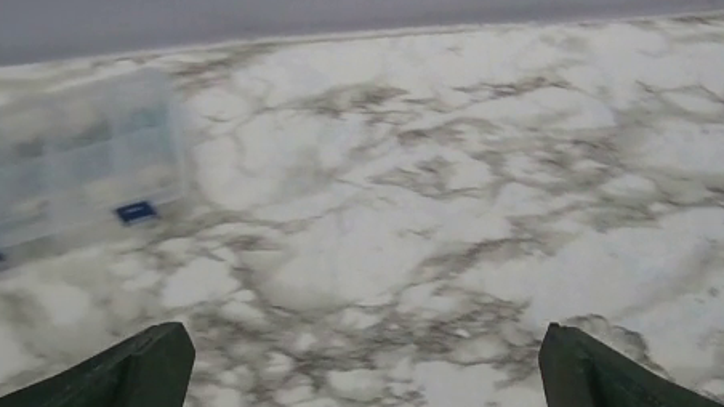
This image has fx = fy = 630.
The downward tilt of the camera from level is 56 deg.
